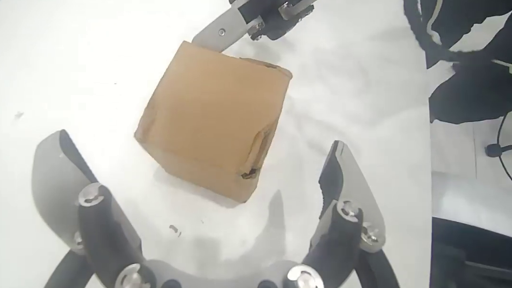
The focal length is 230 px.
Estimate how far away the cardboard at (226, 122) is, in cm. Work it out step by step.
Physical span ≈ 8.0 cm
Opposite edges: (151, 97), (272, 138)
Apparent span = √((272 - 151)² + (138 - 97)²) = 128 px
Depth = focal length · physical span / apparent span = 230 · 8.0 / 128 = 14.4 cm
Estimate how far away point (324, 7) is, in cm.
30.6
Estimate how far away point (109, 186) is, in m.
0.207
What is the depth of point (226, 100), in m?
0.145
